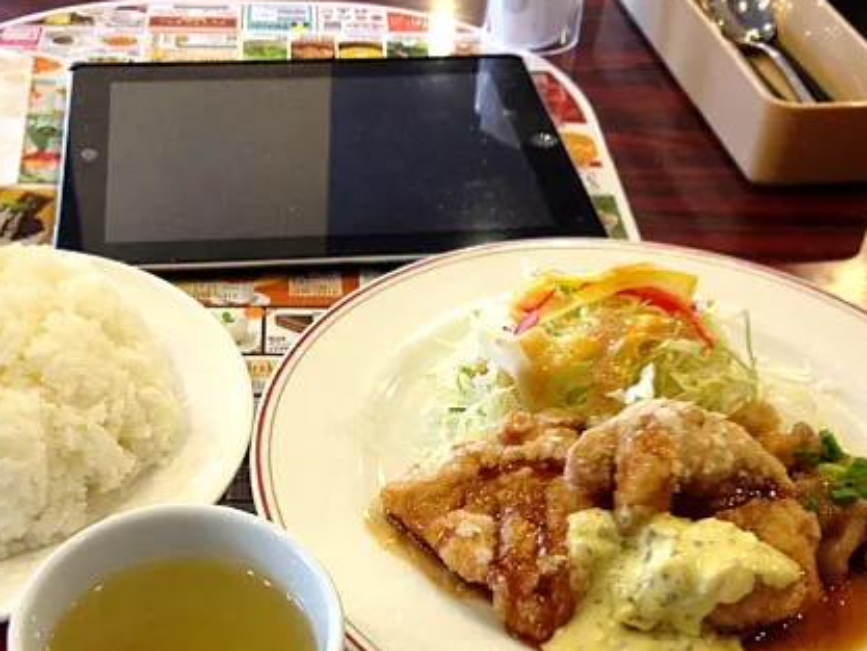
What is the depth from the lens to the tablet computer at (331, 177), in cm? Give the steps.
Opposite edges: (58, 184), (580, 173)
True size across the view ≈ 24.6 cm
Apparent size = √((580 - 58)² + (184 - 173)²) = 522 px
Focal length ≈ 1190 px
Depth = focal length × true size / apparent size = 1190 × 24.6 / 522 = 56.1 cm
